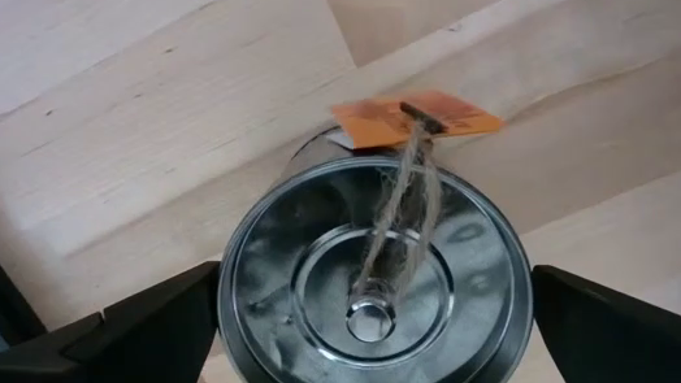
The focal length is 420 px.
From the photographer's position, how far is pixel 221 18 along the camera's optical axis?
169 millimetres

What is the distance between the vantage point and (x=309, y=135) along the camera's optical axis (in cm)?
17.9

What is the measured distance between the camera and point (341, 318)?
102mm

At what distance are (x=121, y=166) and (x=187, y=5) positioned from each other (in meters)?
0.07

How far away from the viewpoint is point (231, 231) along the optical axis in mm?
190

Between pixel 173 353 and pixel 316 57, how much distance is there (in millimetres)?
127

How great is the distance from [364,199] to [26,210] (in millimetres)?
176

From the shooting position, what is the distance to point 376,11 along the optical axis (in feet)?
0.55

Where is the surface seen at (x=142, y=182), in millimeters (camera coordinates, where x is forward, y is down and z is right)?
(185, -4, -88)

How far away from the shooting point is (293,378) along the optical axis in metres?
0.11

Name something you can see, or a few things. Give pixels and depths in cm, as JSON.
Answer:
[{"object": "upright silvery holder", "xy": [371, 300], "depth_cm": 9.5}]

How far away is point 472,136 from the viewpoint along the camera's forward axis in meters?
0.18

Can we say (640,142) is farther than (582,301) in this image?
Yes

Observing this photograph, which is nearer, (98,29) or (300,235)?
(300,235)

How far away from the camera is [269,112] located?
17.7 cm

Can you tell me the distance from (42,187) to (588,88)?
23.9 cm

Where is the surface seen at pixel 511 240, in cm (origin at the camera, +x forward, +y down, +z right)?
(10.0, 1.2, 4.1)
